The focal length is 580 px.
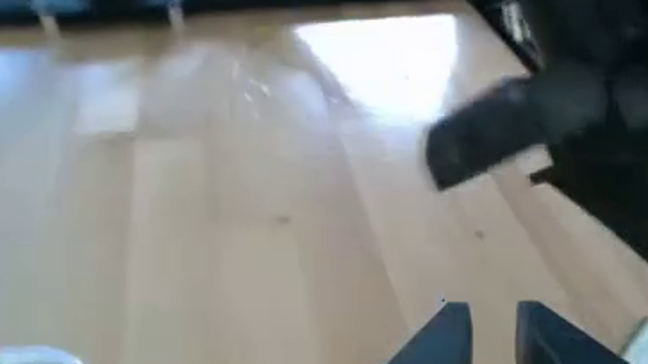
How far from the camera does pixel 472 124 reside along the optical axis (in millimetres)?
160

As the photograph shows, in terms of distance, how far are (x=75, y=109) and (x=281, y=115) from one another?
6.14 inches

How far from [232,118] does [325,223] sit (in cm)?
14.3

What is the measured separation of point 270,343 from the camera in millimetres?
303

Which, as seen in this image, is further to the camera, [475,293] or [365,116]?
[365,116]

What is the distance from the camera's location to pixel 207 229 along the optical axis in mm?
373

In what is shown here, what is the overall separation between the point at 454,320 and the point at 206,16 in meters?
0.573

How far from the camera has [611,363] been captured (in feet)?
0.233

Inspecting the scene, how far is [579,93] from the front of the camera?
0.565 feet

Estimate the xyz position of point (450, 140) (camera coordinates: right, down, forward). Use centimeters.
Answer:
(3.7, -1.2, 16.6)

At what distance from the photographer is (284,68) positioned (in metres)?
0.534

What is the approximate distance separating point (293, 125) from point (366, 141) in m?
0.059

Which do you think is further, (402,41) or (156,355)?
(402,41)

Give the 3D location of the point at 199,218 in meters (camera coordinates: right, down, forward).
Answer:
(-0.077, 0.024, 0.382)

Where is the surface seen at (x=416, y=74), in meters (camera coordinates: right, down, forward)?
(0.085, -0.097, 0.523)

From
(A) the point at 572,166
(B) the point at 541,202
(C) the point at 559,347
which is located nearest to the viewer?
(C) the point at 559,347

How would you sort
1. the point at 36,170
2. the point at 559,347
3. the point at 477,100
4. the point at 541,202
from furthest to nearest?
the point at 36,170 > the point at 541,202 > the point at 477,100 > the point at 559,347

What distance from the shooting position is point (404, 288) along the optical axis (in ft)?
1.074

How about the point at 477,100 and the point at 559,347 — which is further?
the point at 477,100

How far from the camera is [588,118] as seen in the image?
174mm

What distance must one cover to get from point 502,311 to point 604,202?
12.4 centimetres

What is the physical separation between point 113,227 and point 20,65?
24.3 centimetres

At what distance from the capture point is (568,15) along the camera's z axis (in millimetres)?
189
